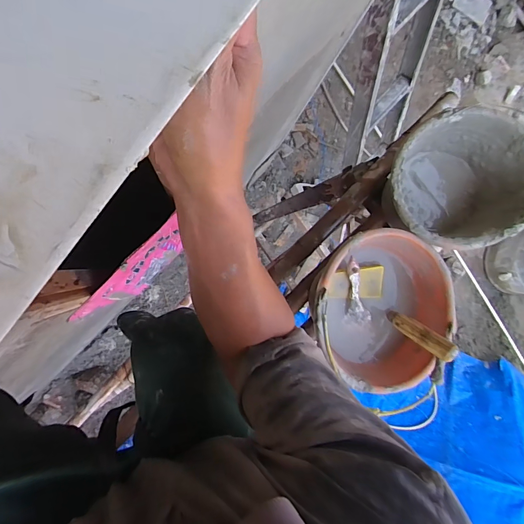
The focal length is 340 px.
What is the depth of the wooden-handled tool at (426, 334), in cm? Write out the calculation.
Edges: (387, 312), (455, 357)
Physical span parallel to the image plane ≈ 14.5 cm
Span in pixels = √((455 - 387)² + (357 - 312)²) = 82 px
Depth = focal length · physical span / span in pixels = 340 · 14.5 / 82 = 60.1 cm
